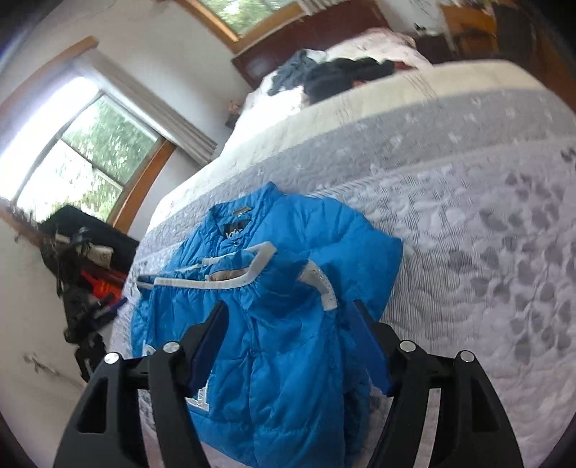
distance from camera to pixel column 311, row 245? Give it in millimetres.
Around 246 mm.
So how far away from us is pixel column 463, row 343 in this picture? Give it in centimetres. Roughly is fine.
Somewhere near 13 cm.
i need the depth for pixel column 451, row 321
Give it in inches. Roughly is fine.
About 6 in.
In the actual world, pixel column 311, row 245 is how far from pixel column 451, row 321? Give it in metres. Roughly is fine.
My estimate is 0.17 m.
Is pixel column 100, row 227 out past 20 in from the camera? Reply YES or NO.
YES
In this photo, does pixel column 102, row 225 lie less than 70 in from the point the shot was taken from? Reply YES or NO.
YES
